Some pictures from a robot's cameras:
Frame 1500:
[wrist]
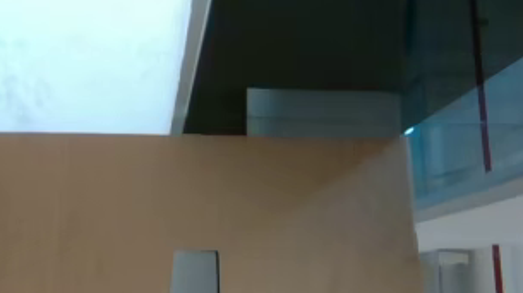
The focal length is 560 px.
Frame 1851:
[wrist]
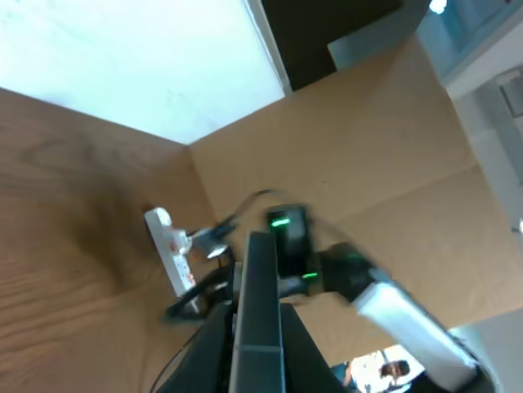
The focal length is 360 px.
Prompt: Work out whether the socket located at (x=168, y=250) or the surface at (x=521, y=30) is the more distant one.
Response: The surface at (x=521, y=30)

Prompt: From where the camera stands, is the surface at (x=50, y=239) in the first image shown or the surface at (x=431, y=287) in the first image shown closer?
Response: The surface at (x=50, y=239) in the first image shown

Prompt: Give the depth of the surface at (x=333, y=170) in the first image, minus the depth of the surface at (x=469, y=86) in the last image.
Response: -1.955 meters

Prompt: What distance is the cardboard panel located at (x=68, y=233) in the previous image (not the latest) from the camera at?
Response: 0.867 meters

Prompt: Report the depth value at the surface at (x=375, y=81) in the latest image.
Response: 1.017 meters

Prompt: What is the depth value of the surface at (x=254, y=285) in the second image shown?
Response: 0.086 meters

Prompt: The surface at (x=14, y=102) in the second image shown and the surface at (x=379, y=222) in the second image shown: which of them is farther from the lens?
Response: The surface at (x=379, y=222) in the second image shown

